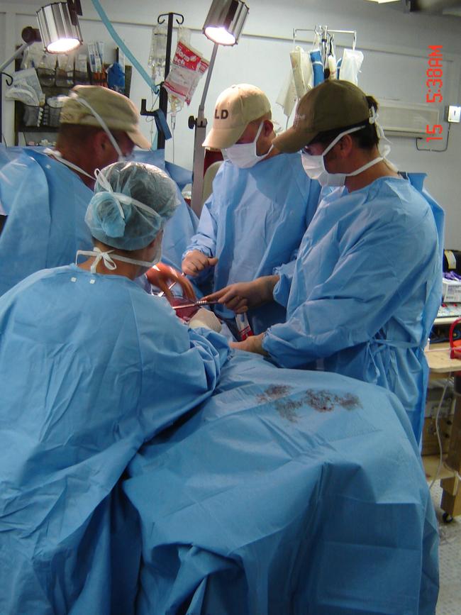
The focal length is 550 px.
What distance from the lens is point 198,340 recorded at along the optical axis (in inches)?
57.6

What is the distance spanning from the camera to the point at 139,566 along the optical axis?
112 cm

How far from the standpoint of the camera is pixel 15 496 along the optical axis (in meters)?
1.05

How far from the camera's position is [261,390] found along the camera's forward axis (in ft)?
4.54

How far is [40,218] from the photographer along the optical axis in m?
1.64

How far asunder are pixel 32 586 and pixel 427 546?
85 cm

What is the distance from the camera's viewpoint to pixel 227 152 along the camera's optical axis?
2.15 m

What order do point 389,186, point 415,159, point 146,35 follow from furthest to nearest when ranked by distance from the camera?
1. point 415,159
2. point 146,35
3. point 389,186

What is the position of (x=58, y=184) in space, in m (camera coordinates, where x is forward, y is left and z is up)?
(1.67, 0.53, 0.38)

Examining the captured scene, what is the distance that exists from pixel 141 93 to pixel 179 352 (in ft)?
9.88

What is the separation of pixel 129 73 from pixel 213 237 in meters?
1.98

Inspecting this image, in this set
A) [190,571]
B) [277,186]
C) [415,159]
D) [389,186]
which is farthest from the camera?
[415,159]

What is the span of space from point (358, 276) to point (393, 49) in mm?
3519

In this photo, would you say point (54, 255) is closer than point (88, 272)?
No

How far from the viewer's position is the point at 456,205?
482cm

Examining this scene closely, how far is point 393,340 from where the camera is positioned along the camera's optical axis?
5.33 ft

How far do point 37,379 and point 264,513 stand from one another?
0.53 metres

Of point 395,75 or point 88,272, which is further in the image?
point 395,75

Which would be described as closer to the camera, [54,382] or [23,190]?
[54,382]

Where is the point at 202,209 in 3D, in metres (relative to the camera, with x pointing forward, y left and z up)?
(2.48, 0.13, 0.44)

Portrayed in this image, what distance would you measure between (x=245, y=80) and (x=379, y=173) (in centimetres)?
273

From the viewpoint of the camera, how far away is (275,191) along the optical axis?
83.3 inches

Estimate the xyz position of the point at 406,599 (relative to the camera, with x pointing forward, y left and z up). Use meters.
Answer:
(1.10, -0.35, -0.59)
